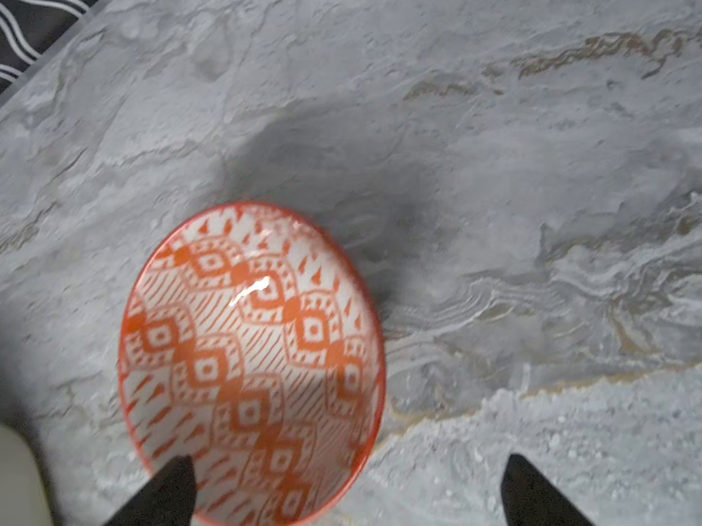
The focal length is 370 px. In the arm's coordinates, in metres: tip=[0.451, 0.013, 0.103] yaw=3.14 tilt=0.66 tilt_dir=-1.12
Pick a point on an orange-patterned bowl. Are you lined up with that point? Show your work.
Orange-patterned bowl: pixel (251, 367)
Where the gripper would land, going straight down: (377, 432)
Offset right in the image ≈ -0.075 m
Offset up in the image ≈ 0.012 m
Image right, in the arm's axes = (cos(yaw), sin(yaw)) = (cos(3.14), sin(3.14)) = (-1.000, 0.002)
Image up, in the arm's axes = (-sin(yaw), cos(yaw)) = (-0.002, -1.000)
Move = offset right × image right + offset up × image up = -0.075 × (-1.000, 0.002) + 0.012 × (-0.002, -1.000) = (0.075, -0.012) m
Target = tip + move = (0.451, 0.013) + (0.075, -0.012) = (0.526, 0.001) m
Distance to move = √(0.075² + (-0.012)²) = 0.076 m
Lined up (within 0.02 m)? 0.076 ≥ 0.02, so no
